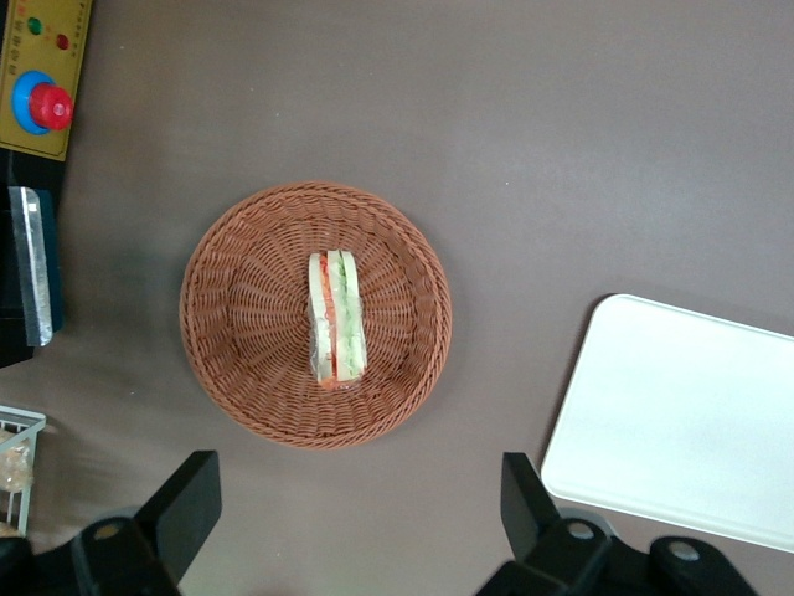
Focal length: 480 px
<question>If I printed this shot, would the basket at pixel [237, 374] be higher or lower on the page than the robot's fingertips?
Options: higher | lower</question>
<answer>higher</answer>
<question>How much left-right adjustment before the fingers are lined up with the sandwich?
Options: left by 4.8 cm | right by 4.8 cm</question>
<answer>left by 4.8 cm</answer>
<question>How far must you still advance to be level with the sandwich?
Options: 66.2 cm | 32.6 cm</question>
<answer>32.6 cm</answer>
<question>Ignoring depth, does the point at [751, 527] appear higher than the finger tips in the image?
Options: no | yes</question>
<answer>no</answer>
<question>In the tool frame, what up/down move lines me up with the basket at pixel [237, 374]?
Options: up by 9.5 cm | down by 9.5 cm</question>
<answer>down by 9.5 cm</answer>
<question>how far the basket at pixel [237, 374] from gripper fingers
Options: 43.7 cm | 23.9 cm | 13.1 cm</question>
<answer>43.7 cm</answer>
